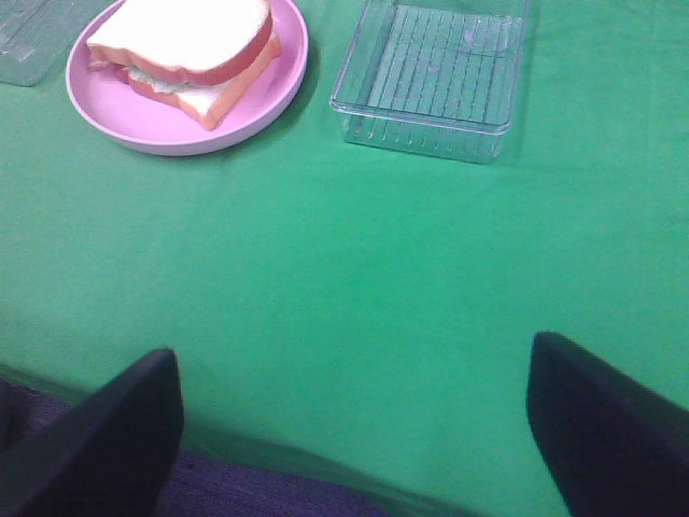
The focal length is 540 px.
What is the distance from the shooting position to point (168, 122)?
436 mm

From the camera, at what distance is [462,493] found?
0.302 metres

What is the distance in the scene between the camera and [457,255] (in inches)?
14.81

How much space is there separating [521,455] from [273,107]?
0.966ft

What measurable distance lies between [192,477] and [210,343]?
0.738 meters

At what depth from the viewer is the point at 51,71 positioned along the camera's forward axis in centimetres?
47.8

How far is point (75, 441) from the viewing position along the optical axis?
0.078 m

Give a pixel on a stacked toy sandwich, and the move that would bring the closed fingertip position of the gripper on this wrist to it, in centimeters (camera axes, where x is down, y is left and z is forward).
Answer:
[184,55], offset (-18.1, 13.1, 32.2)

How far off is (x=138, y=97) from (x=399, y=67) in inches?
8.84

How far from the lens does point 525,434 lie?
0.114 meters

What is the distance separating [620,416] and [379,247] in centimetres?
29.6

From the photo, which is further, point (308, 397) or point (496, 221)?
point (496, 221)

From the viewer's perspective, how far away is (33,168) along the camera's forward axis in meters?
0.425

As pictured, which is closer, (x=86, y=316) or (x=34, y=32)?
(x=86, y=316)

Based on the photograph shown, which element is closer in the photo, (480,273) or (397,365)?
(397,365)

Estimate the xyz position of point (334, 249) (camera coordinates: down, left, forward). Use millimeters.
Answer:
(7, 7, 381)

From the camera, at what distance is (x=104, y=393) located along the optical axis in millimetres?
91

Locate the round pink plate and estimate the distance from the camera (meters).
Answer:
[120, 120], 0.437 meters

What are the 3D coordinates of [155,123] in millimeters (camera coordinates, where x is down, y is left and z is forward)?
(-93, 152, 436)
